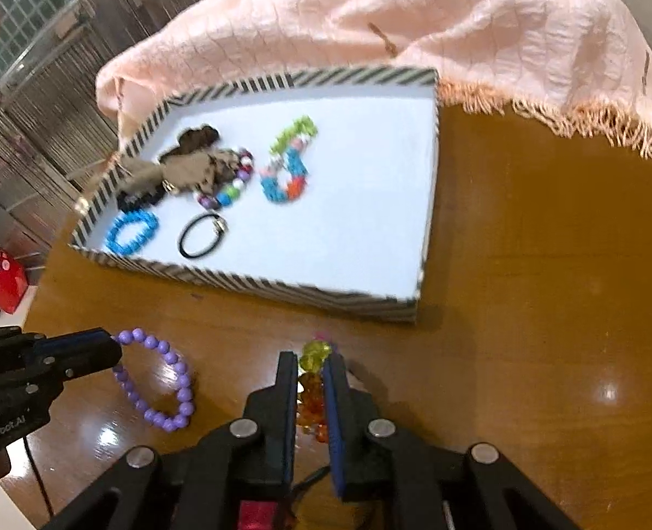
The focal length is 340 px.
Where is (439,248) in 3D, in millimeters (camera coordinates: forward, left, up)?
(212, -75, 11)

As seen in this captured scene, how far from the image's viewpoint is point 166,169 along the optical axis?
0.913ft

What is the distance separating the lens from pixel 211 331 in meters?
0.222

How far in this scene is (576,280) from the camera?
0.174 metres

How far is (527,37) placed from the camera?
0.217 m

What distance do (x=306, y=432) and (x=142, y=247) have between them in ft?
0.742

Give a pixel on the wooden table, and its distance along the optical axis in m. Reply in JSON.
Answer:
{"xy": [566, 313], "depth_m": 0.167}

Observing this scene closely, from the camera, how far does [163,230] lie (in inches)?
11.18

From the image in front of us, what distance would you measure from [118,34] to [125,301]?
731 millimetres

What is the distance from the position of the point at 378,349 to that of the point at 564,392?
117mm

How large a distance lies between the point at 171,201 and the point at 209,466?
29.4 cm

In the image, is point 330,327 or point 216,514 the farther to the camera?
point 330,327

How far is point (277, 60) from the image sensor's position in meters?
0.345

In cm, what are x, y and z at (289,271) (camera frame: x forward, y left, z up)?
(22.8, 2.5, -0.4)

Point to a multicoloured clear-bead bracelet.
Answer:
(315, 384)

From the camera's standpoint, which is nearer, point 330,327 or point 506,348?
point 506,348

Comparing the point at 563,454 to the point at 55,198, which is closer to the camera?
the point at 563,454

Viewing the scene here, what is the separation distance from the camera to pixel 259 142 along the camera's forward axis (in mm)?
308

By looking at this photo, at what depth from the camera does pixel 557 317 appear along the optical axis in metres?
0.167
